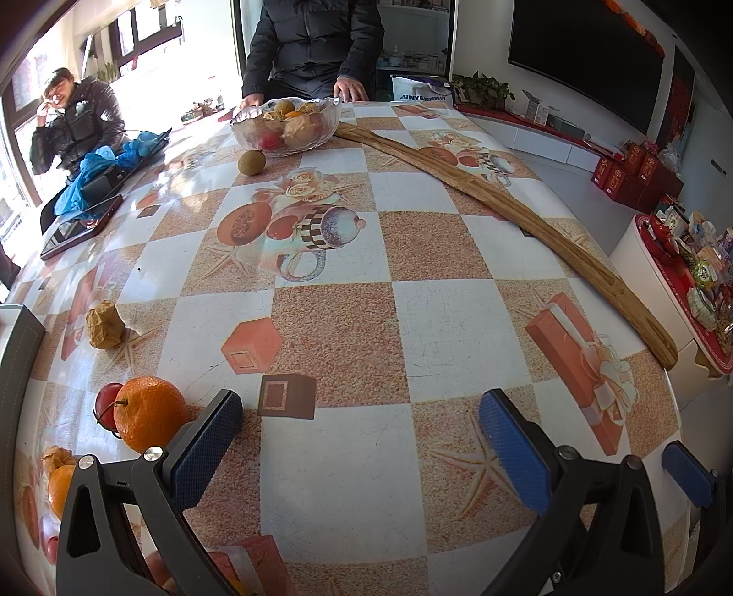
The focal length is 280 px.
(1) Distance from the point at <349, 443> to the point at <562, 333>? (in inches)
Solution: approx. 5.1 inches
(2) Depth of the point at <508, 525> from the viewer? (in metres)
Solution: approx. 0.078 metres
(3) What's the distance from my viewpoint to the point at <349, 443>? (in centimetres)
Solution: approx. 10.3 centimetres
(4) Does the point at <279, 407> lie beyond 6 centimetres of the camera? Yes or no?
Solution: yes
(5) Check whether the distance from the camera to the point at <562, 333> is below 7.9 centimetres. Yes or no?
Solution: no
